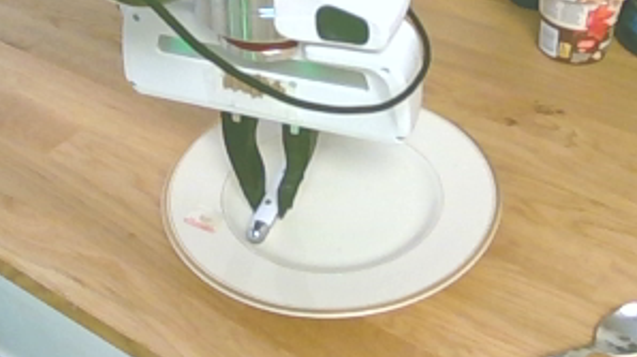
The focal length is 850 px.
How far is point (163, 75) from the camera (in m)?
0.56
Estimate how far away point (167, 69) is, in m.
0.56
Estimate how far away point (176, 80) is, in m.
0.56
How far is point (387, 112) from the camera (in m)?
0.53
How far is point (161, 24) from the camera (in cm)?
53.6
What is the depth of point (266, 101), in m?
0.55
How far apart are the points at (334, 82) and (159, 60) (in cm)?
12.0
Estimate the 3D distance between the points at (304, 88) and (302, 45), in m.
0.03
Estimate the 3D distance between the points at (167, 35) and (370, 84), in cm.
13.6
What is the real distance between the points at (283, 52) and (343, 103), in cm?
4.9
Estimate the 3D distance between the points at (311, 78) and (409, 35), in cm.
6.7
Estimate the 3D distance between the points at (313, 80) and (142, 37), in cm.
11.6
